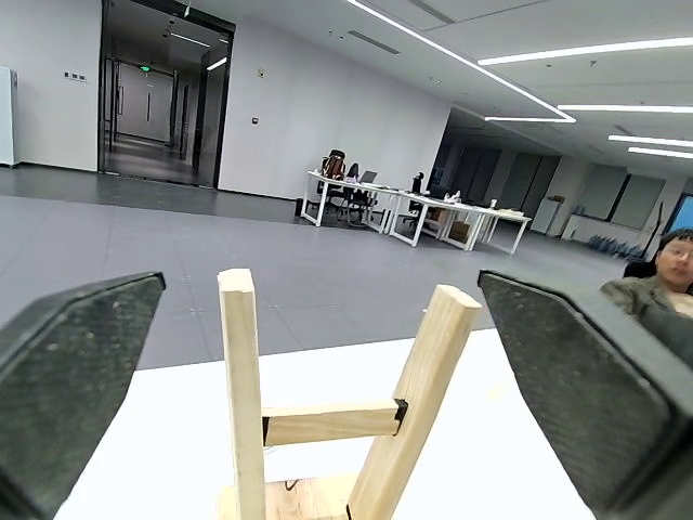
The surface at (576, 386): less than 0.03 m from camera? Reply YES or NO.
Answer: NO
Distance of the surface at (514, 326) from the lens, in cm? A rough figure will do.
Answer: The depth of the surface at (514, 326) is 8 cm.
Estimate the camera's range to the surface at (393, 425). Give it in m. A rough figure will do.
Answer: The depth of the surface at (393, 425) is 0.19 m.
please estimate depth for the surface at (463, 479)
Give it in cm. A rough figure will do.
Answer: The range from the camera to the surface at (463, 479) is 38 cm.
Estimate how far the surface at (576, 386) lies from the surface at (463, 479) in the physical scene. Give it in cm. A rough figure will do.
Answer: The segment joining the surface at (463, 479) and the surface at (576, 386) has a length of 39 cm.
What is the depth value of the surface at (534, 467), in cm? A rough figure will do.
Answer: In camera coordinates, the surface at (534, 467) has a depth of 42 cm.
